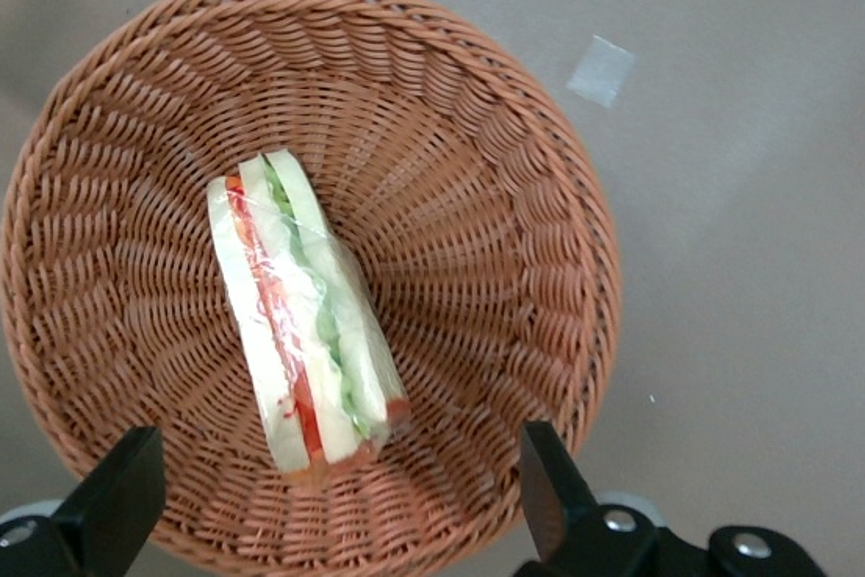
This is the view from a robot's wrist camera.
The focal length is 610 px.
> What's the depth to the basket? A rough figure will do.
29 centimeters
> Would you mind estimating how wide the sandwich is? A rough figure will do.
5 centimeters
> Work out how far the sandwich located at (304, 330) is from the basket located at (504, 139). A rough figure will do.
13 centimeters
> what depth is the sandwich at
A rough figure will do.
24 centimeters
